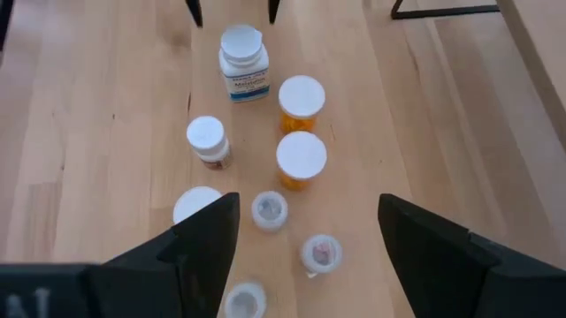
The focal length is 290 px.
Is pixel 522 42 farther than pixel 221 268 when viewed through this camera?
Yes

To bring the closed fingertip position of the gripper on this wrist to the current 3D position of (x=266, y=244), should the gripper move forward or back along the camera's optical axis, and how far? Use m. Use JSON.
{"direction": "forward", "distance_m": 0.180}

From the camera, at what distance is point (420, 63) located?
36.5 centimetres

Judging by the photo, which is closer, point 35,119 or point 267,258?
point 267,258

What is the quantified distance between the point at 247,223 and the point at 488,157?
0.282 meters

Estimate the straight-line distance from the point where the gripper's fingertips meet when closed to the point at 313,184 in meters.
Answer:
0.202

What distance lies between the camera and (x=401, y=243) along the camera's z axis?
0.089 meters

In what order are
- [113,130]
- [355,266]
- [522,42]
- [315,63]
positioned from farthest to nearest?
[315,63], [113,130], [355,266], [522,42]

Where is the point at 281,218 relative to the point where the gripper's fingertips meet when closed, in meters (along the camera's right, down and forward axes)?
(-0.011, 0.030, 0.128)

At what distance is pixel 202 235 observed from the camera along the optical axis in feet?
0.233

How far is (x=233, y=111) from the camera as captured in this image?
1.095 feet

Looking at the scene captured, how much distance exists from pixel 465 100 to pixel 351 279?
256 millimetres

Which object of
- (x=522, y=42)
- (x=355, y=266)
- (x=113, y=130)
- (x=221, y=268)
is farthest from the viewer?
(x=113, y=130)

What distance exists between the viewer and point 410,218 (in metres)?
0.084

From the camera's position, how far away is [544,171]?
1.059 ft

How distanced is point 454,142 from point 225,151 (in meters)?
0.260

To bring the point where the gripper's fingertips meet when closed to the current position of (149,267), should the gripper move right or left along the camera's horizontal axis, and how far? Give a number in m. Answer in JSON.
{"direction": "left", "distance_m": 0.036}

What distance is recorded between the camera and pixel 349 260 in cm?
28.7

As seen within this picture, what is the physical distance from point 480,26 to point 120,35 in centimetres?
47.7

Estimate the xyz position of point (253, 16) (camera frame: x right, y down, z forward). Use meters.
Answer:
(-0.038, -0.191, 0.380)

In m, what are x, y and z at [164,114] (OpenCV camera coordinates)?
(-0.135, -0.053, 0.330)

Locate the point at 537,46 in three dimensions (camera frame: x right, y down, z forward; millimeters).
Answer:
(179, -80, 199)

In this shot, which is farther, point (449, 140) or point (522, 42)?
point (449, 140)

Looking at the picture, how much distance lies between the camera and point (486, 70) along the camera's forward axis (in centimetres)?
36.4

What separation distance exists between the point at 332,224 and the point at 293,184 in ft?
0.197

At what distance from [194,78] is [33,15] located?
0.235 m

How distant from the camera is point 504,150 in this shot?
12.96 inches
